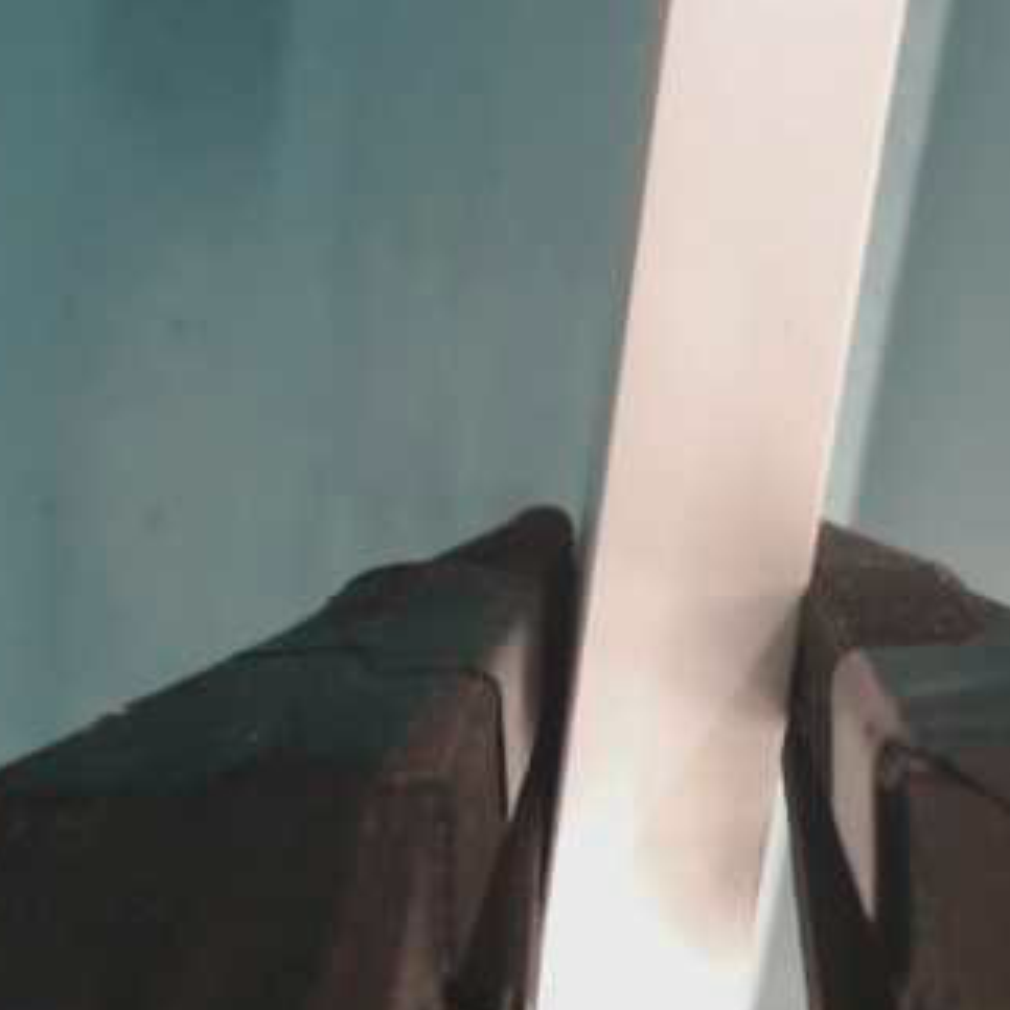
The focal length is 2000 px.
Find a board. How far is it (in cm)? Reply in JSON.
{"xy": [788, 164], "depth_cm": 12.7}
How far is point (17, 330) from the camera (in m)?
0.371
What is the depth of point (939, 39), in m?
0.363
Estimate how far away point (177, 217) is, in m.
0.368
